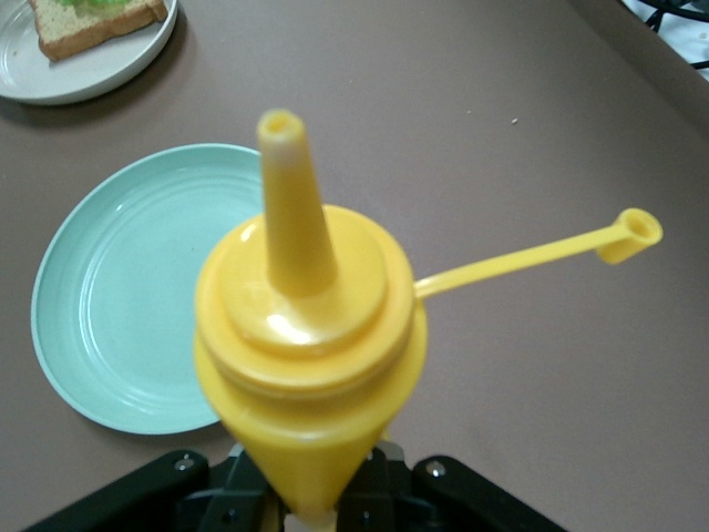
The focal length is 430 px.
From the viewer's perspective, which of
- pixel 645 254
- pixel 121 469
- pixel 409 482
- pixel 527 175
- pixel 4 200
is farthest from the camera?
pixel 4 200

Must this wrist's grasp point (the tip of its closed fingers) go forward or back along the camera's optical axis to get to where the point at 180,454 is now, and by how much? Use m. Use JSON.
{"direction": "back", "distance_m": 0.051}

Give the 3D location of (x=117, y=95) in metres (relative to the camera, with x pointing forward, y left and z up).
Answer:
(0.376, 0.212, 0.152)

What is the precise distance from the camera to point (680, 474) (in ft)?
0.76

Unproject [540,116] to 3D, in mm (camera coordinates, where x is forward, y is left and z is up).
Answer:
(330, -142, 117)

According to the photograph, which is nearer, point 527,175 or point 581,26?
point 527,175

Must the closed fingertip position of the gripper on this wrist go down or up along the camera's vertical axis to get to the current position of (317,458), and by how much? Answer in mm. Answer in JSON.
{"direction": "up", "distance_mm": 22}

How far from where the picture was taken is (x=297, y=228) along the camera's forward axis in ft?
0.23

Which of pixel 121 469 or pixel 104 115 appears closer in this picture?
pixel 121 469

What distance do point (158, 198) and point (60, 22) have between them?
0.22 metres

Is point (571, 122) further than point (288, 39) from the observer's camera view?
No

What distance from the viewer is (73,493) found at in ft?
0.83

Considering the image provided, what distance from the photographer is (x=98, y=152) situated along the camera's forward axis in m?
0.35

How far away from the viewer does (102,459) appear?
0.26m

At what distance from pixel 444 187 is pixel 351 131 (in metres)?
0.09

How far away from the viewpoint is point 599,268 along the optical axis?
27.9 centimetres

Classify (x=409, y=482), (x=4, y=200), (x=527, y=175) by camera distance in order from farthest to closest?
(x=4, y=200) → (x=527, y=175) → (x=409, y=482)

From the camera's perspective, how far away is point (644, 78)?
1.105ft

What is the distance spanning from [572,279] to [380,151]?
0.17m

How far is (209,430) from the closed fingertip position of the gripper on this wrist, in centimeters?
13.1

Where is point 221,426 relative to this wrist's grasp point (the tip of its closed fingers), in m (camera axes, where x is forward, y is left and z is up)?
(0.098, 0.073, -0.037)

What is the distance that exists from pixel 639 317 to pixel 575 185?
0.328ft

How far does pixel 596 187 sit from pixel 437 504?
27.5 cm

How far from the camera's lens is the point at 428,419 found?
0.25m

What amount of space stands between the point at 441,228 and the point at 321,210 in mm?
236

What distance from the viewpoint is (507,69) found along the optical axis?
0.35 metres

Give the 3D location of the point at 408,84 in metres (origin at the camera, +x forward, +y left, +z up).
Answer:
(0.353, -0.042, 0.151)
